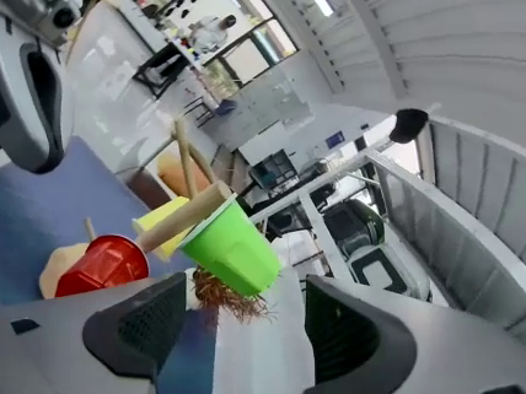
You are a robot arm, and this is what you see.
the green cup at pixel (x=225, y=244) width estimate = 2.0 inches
